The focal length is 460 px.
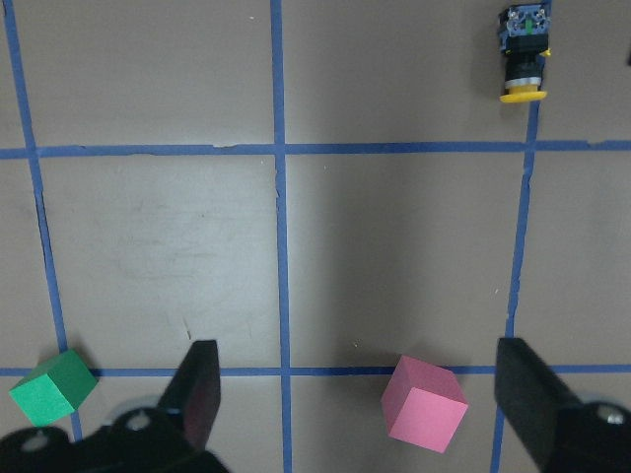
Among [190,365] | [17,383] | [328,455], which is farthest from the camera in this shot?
[328,455]

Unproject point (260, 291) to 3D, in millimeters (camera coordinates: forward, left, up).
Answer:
(470, 64, -57)

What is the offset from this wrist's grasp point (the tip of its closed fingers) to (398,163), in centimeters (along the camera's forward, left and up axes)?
(27.8, -6.0, 10.7)

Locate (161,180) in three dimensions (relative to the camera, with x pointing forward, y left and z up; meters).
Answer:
(0.442, 0.156, 0.052)

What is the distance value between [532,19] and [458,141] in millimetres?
115

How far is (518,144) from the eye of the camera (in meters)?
0.434

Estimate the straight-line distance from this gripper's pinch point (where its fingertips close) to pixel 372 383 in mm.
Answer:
361

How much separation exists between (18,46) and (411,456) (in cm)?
57.2

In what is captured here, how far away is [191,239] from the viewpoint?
45.6 cm

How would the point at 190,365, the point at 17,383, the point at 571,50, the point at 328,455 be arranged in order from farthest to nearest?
the point at 328,455
the point at 17,383
the point at 571,50
the point at 190,365

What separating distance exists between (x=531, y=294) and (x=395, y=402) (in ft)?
0.581

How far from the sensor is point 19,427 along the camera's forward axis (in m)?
0.510

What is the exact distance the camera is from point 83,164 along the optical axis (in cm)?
43.7

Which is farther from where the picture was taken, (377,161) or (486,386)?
(486,386)

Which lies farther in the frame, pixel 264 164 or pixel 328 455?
pixel 328 455

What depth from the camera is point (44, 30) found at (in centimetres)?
40.7

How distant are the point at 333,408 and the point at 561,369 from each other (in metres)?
0.249

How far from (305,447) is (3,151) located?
43.3cm

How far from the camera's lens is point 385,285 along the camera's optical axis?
1.538 ft

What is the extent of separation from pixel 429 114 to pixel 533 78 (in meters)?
0.091

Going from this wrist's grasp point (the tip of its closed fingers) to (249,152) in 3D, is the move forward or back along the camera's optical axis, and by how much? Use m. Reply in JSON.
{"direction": "forward", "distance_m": 0.276}

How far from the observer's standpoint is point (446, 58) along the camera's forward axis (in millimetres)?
415

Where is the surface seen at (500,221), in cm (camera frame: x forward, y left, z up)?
(45.2, -17.3, 1.4)

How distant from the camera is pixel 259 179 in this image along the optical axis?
0.441 metres

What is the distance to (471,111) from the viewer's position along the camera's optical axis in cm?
42.6

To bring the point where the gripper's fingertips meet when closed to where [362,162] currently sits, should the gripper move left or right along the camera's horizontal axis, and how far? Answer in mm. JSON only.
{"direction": "right", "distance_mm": 25}
